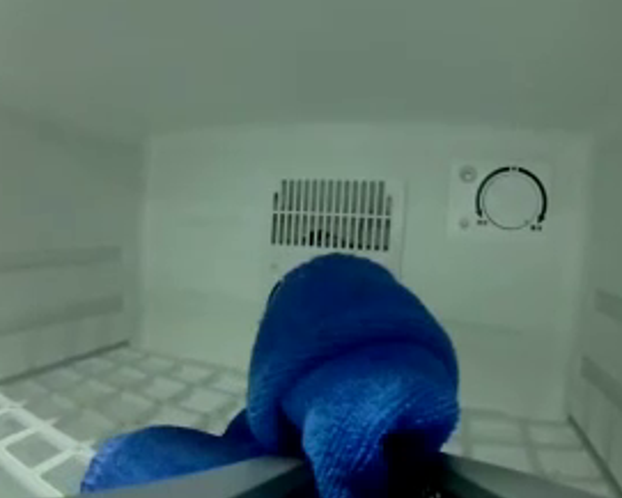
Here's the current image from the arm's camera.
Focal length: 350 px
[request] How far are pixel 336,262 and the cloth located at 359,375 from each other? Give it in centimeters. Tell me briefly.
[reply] Approximately 3.4 cm.
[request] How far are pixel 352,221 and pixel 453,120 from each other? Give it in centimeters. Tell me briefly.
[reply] Approximately 9.4 cm.
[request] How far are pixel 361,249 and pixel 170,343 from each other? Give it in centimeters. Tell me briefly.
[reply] Approximately 18.7 cm.
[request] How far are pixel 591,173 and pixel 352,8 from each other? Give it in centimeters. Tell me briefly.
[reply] Approximately 16.9 cm.
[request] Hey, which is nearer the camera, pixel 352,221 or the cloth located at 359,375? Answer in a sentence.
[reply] The nearer one is the cloth located at 359,375.
